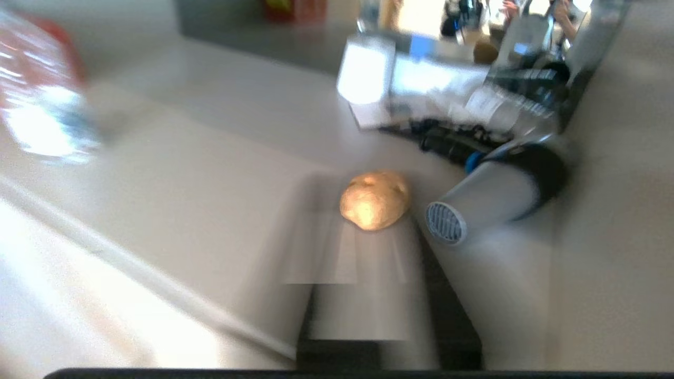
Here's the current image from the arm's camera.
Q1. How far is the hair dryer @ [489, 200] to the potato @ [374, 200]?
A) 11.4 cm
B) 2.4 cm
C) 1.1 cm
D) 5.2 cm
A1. A)

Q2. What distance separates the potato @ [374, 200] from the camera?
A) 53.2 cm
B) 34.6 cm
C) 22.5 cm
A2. B)

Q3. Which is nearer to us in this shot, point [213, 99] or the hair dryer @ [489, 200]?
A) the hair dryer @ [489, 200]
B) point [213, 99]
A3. A)

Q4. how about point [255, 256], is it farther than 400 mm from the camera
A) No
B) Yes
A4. A)

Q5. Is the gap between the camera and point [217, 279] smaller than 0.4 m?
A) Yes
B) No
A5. A)

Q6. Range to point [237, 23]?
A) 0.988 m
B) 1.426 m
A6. A)

